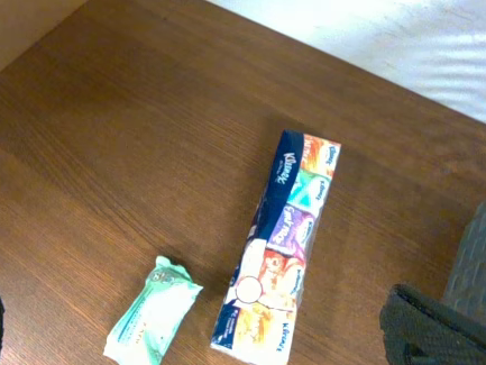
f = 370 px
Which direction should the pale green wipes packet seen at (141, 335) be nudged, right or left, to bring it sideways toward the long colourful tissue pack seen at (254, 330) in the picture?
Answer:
Right.
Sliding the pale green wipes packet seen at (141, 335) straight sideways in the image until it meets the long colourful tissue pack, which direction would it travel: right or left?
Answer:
Right.
